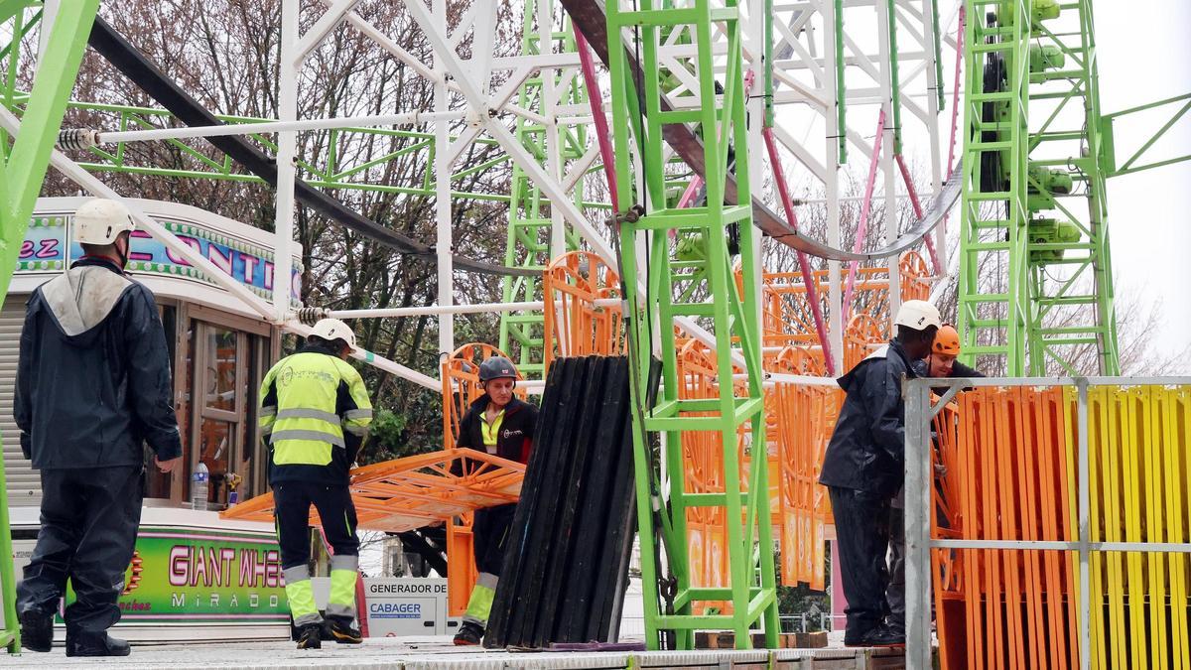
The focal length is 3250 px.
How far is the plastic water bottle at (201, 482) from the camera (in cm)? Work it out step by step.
Opposite edges: (201, 460), (198, 509)
True size ≈ 38.4 cm
Size in the image = √((201 - 198)² + (509 - 460)²) = 49 px
Depth = focal length × true size / size in the image = 3250 × 38.4 / 49 = 2546.9 cm
